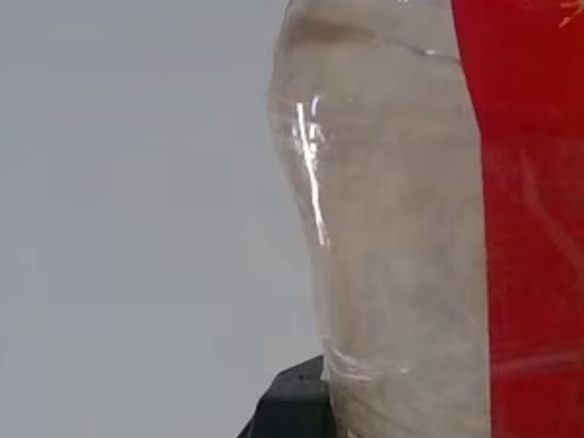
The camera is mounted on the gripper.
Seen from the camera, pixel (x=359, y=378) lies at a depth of 72 millimetres.
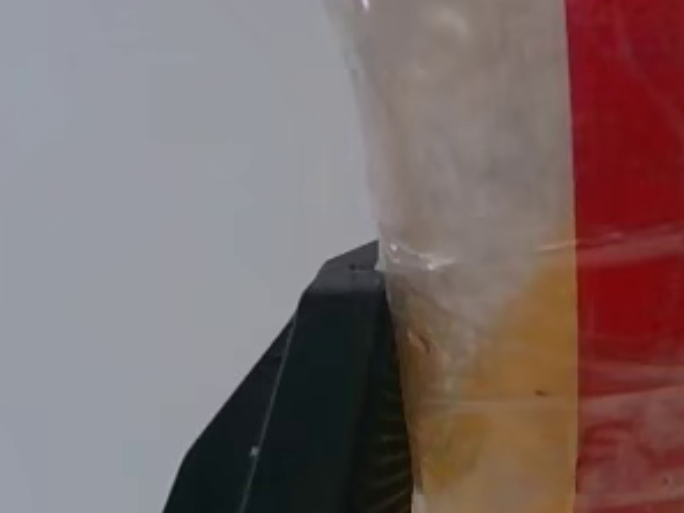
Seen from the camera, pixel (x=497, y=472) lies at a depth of 79 millimetres.
